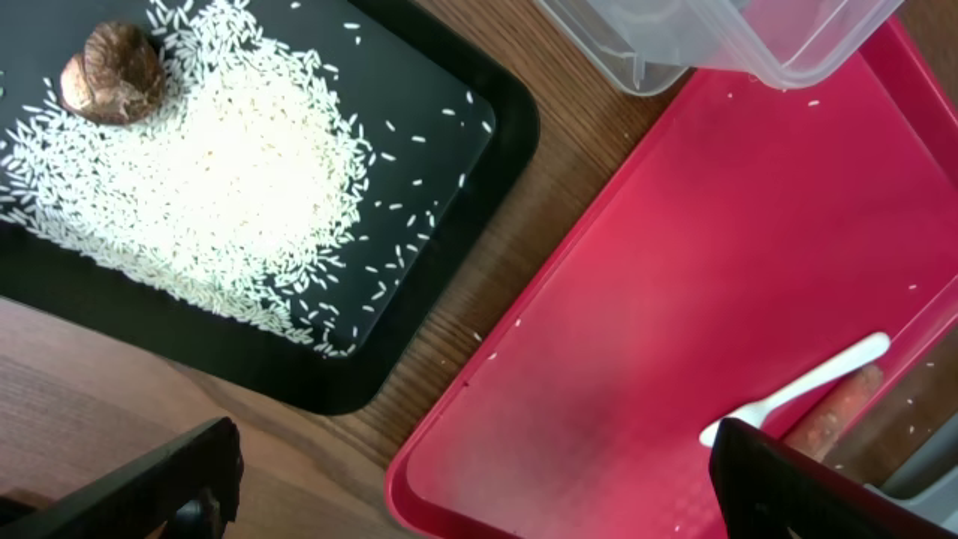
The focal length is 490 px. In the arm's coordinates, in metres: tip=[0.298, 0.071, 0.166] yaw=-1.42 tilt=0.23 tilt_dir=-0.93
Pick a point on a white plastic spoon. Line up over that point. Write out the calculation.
White plastic spoon: pixel (870, 349)
Going straight down, the gripper lands at: (411, 223)
Gap right in the image ≈ 0.334 m
Gap up in the image ≈ -0.110 m
Image right, in the arm's axes = (cos(yaw), sin(yaw)) = (cos(-1.42), sin(-1.42)) = (0.150, -0.989)
Image up, in the arm's axes = (-sin(yaw), cos(yaw)) = (0.989, 0.150)
Move = gap right × image right + gap up × image up = 0.334 × (0.150, -0.989) + (-0.110) × (0.989, 0.150) = (-0.059, -0.347) m
Goal = tip + move = (0.298, 0.071) + (-0.059, -0.347) = (0.239, -0.276) m
Distance to move = √((-0.059)² + (-0.347)²) = 0.352 m
Lined up to begin with (within 0.02 m)? 0.352 ≥ 0.02, so no
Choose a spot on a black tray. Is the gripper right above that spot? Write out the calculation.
Black tray: pixel (51, 279)
Going straight down, the gripper lands at: (411, 223)
Gap right in the image ≈ -0.164 m
Gap up in the image ≈ -0.016 m
Image right, in the arm's axes = (cos(yaw), sin(yaw)) = (cos(-1.42), sin(-1.42)) = (0.150, -0.989)
Image up, in the arm's axes = (-sin(yaw), cos(yaw)) = (0.989, 0.150)
Move = gap right × image right + gap up × image up = -0.164 × (0.150, -0.989) + (-0.016) × (0.989, 0.150) = (-0.040, 0.160) m
Goal = tip + move = (0.298, 0.071) + (-0.040, 0.160) = (0.258, 0.231) m
Distance to move = √((-0.040)² + 0.160²) = 0.165 m
Lined up (within 0.02 m)? 0.165 ≥ 0.02, so no
